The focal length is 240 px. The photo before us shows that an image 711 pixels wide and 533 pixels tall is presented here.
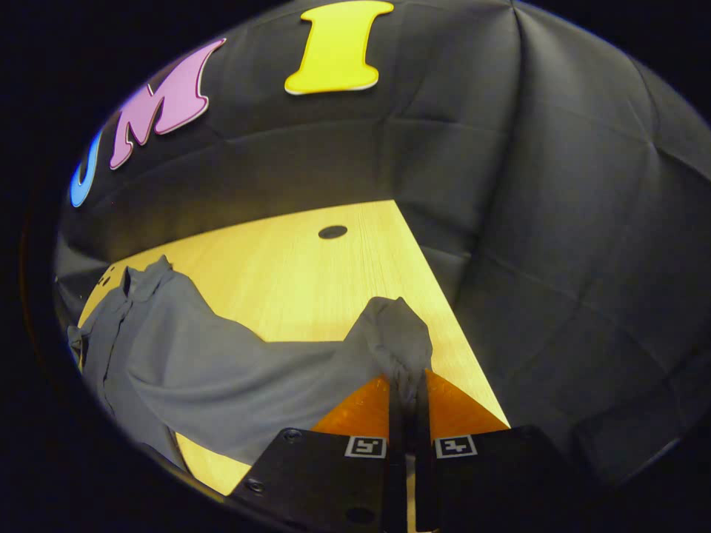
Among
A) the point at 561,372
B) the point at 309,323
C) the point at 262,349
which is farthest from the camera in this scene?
the point at 561,372

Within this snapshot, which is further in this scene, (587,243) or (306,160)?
(306,160)

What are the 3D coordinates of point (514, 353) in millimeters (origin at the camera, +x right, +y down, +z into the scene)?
(333, 216, 395)

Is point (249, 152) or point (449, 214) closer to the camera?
point (249, 152)

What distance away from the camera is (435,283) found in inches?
10.59

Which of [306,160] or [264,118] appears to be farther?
[306,160]

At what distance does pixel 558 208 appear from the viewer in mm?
262

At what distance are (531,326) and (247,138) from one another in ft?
2.26

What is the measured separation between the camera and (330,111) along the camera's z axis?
343mm

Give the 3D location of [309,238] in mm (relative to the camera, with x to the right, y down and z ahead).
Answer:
(-81, -54, 405)

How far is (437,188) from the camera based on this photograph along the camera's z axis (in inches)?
17.84

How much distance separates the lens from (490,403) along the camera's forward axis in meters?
0.13

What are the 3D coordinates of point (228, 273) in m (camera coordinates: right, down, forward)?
(-0.214, 0.011, 0.355)

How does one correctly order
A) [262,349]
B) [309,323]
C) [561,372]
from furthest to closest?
1. [561,372]
2. [309,323]
3. [262,349]

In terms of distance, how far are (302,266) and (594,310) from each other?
47.5 cm

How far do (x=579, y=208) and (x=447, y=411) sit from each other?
373mm

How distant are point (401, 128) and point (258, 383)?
48.9 centimetres

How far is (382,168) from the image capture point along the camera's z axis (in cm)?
45.2

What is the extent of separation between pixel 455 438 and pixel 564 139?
443 millimetres

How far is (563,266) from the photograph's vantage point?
274mm

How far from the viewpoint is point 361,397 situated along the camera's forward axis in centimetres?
10.4

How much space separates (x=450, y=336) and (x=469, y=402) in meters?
0.12

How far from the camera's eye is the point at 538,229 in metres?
0.31
